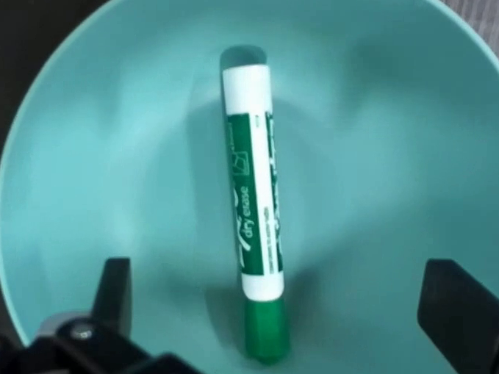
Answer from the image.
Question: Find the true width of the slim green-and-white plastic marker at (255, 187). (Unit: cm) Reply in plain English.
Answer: The span of the slim green-and-white plastic marker at (255, 187) from edge to edge is 1.8 cm.

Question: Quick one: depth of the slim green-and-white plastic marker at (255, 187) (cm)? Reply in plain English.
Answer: The slim green-and-white plastic marker at (255, 187) is at a depth of 21.2 cm.

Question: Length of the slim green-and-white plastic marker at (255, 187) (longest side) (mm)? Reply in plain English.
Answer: Measured end to end, the slim green-and-white plastic marker at (255, 187) is approximately 130 mm.

